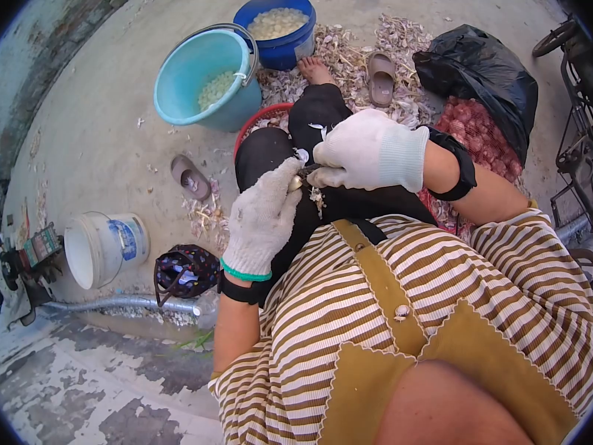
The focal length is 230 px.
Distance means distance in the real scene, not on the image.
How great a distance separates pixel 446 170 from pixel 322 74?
658 mm

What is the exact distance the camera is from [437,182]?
183 mm

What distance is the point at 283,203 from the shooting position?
268mm

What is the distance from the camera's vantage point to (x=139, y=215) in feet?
2.95

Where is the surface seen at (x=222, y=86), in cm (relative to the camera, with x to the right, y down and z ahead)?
(-27.7, -51.1, 71.2)

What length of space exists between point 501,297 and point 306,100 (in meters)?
0.41

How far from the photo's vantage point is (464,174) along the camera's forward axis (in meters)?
0.17

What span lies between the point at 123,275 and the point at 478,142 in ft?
5.37

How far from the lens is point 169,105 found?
57.1 cm

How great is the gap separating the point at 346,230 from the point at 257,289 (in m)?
0.15

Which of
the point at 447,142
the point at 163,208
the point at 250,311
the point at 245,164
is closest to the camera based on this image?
the point at 447,142

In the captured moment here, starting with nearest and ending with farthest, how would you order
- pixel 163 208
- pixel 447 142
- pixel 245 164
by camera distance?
1. pixel 447 142
2. pixel 245 164
3. pixel 163 208

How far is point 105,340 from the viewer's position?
84.5 centimetres

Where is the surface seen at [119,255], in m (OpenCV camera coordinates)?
(-0.701, 0.127, 0.697)

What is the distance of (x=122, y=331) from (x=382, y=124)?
60.61 inches

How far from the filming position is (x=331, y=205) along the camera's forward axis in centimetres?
40.5

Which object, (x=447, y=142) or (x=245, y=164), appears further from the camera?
(x=245, y=164)

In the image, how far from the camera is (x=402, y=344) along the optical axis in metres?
0.15

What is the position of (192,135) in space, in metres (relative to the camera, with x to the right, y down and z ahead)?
(-0.427, -0.356, 0.819)

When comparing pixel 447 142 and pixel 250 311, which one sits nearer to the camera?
pixel 447 142

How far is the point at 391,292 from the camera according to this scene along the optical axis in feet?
0.59

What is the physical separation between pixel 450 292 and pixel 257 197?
21.6 cm
